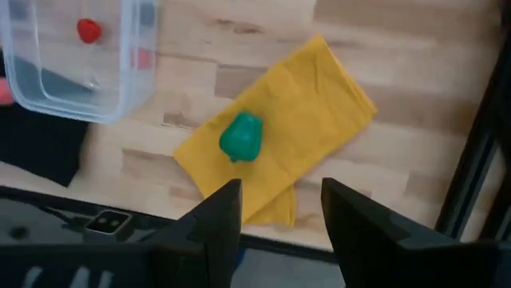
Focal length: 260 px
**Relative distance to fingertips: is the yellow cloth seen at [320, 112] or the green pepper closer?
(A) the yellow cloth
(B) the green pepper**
B

